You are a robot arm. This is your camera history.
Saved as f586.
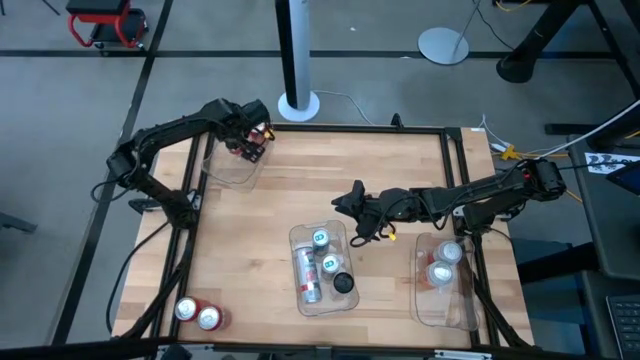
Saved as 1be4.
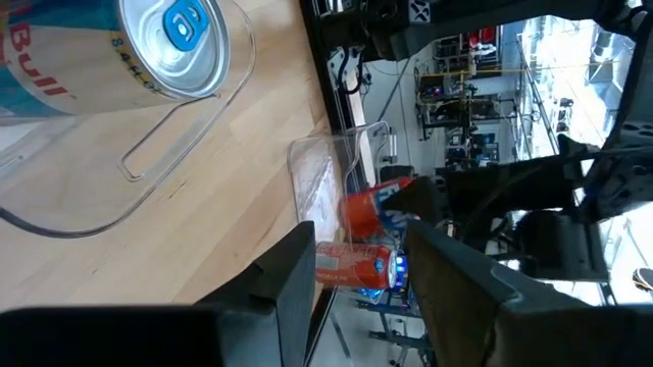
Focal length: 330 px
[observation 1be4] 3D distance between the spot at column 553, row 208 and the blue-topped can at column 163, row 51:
37 centimetres.
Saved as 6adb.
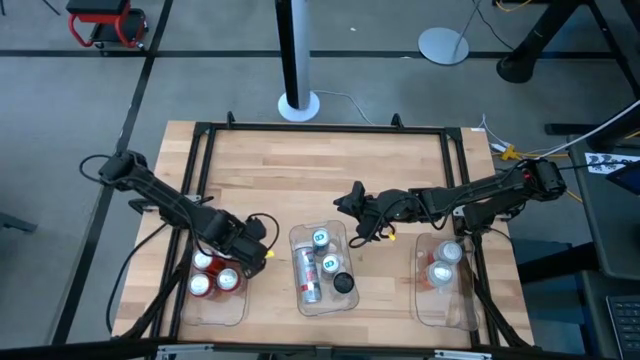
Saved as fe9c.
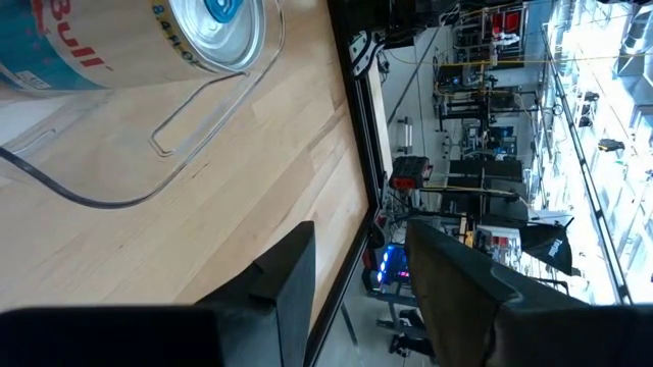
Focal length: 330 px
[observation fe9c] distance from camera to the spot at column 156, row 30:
12 centimetres.
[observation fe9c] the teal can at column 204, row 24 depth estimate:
12 centimetres.
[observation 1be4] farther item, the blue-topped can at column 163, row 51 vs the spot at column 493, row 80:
The spot at column 493, row 80.
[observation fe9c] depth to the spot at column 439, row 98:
425 centimetres.
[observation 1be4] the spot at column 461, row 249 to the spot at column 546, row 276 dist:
31 centimetres.
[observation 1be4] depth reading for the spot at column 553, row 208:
34 centimetres.
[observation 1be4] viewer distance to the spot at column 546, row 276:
32 centimetres.
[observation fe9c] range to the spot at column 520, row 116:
407 centimetres.
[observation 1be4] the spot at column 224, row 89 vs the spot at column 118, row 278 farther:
The spot at column 224, row 89.
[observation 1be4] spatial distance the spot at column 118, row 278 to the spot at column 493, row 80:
470 centimetres.
